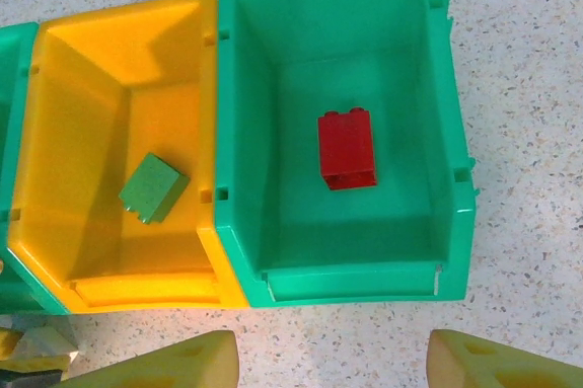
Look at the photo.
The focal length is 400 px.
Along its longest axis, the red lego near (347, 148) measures 5 cm.
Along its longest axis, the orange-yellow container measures 18 cm.
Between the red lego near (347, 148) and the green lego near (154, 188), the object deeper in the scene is the green lego.
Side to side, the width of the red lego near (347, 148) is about 3 cm.
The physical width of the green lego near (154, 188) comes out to 4 cm.
